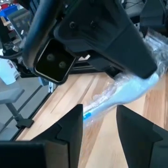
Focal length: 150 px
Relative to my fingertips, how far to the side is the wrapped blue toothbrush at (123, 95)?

Around 17 mm right.

